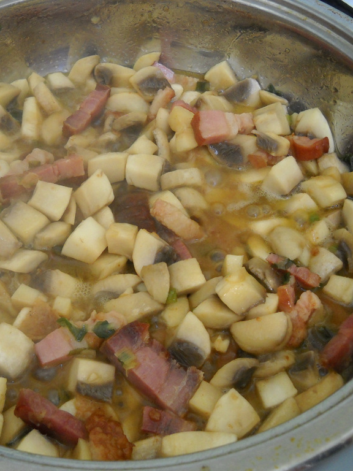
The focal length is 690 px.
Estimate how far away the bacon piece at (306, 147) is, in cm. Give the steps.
Edges: (290, 147), (329, 149)
True span ≈ 2.1 cm
Span in the image = √((329 − 290)² + (149 − 147)²) = 39 px
Distance from the camera = focal length × true span ÷ span in the image = 690 × 2.1 ÷ 39 = 37.2 cm
